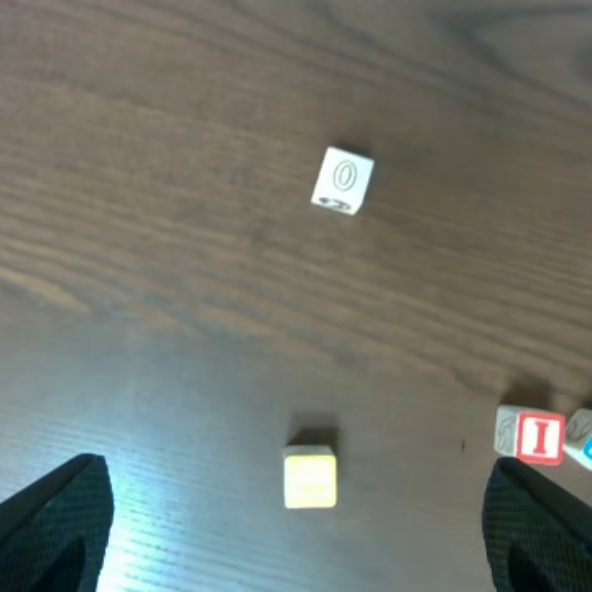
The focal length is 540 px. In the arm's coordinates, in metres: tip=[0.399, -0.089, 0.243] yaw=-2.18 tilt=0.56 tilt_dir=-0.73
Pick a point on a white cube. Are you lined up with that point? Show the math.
White cube: at (346, 171)
Where the gripper would land: (259, 388)
Error right in the image ≈ 0.050 m
Error up in the image ≈ 0.135 m
Image right, in the arm's axes = (cos(yaw), sin(yaw)) = (cos(-2.18), sin(-2.18)) = (-0.572, -0.820)
Image up, in the arm's axes = (-sin(yaw), cos(yaw)) = (0.820, -0.572)
Move = error right × image right + error up × image up = 0.050 × (-0.572, -0.820) + 0.135 × (0.820, -0.572) = (0.082, -0.118) m
Goal = tip + move = (0.399, -0.089) + (0.082, -0.118) = (0.481, -0.207) m
Distance to move = √(0.082² + (-0.118)²) = 0.144 m
Lined up (within 0.02 m)? 0.144 ≥ 0.02, so no
